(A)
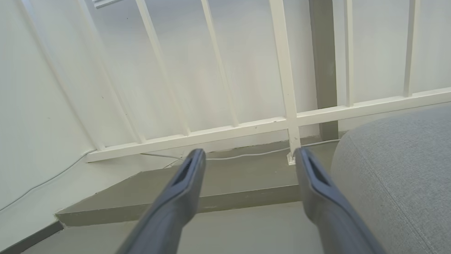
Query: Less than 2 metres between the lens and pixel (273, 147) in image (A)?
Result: yes
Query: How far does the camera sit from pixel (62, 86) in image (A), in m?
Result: 0.863 metres
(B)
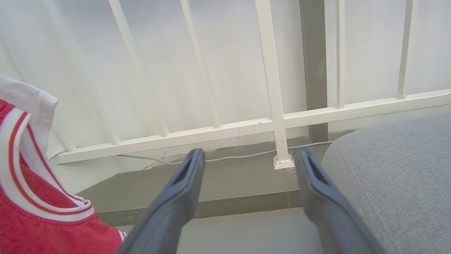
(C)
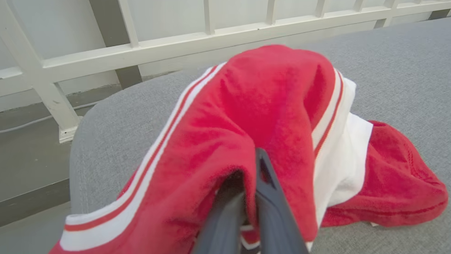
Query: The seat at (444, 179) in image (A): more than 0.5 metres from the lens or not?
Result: no
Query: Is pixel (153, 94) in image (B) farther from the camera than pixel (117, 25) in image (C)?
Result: yes
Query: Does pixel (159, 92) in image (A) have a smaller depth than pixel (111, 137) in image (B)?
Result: no
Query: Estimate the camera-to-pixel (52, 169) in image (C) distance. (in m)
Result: 0.488 metres
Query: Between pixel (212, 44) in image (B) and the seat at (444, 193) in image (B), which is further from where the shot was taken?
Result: pixel (212, 44) in image (B)
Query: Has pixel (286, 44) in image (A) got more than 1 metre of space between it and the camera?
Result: no
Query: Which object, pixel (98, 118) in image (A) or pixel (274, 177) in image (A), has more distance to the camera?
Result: pixel (98, 118) in image (A)
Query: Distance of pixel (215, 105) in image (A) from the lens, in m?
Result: 1.069 metres
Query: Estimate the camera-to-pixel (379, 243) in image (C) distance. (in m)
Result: 0.143 metres
